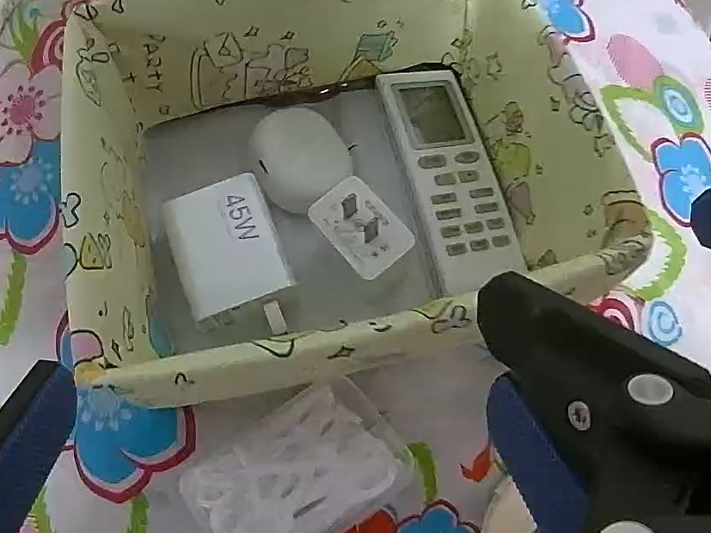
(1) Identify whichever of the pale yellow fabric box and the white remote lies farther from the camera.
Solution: white remote
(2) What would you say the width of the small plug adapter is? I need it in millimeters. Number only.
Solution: 27
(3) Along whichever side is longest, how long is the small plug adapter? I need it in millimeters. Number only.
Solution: 39
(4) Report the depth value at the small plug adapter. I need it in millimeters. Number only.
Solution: 206
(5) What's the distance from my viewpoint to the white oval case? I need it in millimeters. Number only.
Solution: 244
